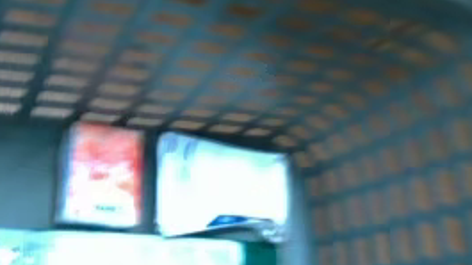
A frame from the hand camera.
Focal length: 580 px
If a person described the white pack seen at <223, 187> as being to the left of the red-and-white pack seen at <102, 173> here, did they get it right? No
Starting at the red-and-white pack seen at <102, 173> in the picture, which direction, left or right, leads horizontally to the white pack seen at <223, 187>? Right
